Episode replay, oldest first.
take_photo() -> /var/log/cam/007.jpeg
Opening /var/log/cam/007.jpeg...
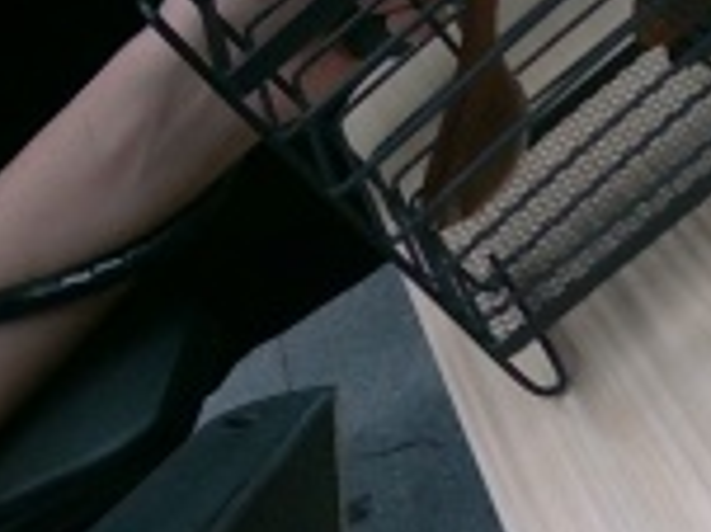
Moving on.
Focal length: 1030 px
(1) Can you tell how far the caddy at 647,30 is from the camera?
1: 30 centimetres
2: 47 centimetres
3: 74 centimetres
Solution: 1: 30 centimetres
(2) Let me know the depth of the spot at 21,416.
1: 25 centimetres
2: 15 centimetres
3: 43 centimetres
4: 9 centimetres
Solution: 3: 43 centimetres
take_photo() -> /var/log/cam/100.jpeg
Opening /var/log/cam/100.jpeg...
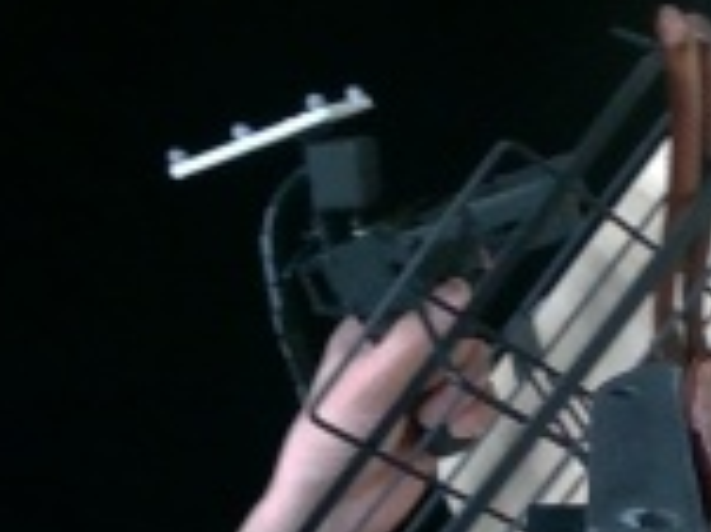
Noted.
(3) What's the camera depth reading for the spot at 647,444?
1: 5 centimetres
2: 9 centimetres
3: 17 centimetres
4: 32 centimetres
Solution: 2: 9 centimetres
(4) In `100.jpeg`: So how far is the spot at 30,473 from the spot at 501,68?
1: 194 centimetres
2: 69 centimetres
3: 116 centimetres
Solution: 2: 69 centimetres
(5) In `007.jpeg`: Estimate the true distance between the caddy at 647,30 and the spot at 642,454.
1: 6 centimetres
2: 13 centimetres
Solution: 2: 13 centimetres
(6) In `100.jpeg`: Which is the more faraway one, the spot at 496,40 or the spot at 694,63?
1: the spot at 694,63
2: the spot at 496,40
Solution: 2: the spot at 496,40
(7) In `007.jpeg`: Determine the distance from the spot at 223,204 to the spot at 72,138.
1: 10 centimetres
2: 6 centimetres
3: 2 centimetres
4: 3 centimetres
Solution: 2: 6 centimetres
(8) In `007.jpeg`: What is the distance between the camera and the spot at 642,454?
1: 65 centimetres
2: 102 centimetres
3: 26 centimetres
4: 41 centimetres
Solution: 3: 26 centimetres
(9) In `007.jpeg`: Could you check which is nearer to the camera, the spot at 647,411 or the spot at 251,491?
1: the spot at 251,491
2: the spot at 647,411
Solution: 1: the spot at 251,491
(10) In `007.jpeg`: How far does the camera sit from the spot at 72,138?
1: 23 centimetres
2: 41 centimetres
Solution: 2: 41 centimetres
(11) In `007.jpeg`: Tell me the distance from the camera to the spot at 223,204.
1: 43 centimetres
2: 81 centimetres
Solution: 1: 43 centimetres
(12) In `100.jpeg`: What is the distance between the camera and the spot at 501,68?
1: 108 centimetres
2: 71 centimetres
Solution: 1: 108 centimetres
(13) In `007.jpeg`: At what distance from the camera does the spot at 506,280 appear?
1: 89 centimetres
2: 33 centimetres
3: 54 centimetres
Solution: 2: 33 centimetres
